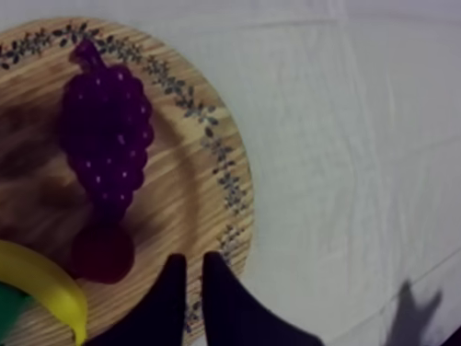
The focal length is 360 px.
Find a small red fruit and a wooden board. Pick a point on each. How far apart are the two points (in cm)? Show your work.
Small red fruit: pixel (100, 254), depth ≈ 28.5 cm
Wooden board: pixel (181, 198), depth ≈ 30.4 cm
Difference across the image ≈ 8.1 cm
Depth difference = 30.4 − 28.5 = 1.9 cm
Straight-line distance = √(difference across the image² + depth difference²) = √(8.1² + 1.9²) = 8.3 cm
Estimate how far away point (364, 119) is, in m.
0.360
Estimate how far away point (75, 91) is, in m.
0.279
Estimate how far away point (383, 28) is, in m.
0.374
